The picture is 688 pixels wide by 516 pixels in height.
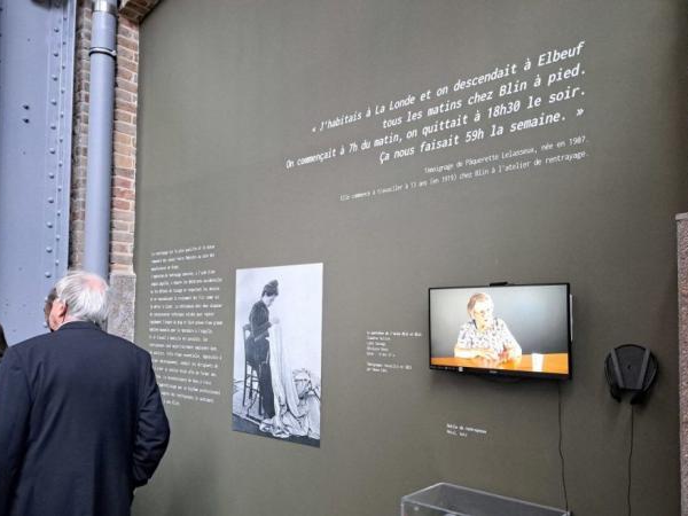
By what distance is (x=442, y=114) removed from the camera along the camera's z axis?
2.65 m

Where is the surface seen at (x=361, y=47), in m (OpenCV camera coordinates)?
(0.10, -1.13, 3.04)

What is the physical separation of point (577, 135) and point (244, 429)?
2.47m

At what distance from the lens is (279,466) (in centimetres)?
323

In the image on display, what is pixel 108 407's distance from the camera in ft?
7.43

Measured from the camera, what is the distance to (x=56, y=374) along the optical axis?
2.18 metres

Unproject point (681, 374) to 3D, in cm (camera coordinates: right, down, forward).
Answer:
(101, 35, 170)

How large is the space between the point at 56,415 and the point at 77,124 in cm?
311

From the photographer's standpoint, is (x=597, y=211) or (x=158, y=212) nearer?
(x=597, y=211)

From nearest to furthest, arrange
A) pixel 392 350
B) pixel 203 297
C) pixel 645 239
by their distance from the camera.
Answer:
pixel 645 239, pixel 392 350, pixel 203 297

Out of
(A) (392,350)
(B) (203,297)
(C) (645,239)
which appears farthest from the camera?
(B) (203,297)

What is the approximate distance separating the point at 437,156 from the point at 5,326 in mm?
3578

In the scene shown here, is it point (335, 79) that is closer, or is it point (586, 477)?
point (586, 477)

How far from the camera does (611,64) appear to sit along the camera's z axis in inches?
84.9

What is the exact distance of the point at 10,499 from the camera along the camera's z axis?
7.03ft

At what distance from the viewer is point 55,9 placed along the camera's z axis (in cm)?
461

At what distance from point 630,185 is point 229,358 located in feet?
8.19

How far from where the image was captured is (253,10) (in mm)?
3715

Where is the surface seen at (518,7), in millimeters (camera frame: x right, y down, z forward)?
(752, -1078, 2433)

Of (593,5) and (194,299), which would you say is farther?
(194,299)

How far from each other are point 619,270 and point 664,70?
73 centimetres

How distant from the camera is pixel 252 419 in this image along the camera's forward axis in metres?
3.38

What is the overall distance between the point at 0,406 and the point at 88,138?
2758mm
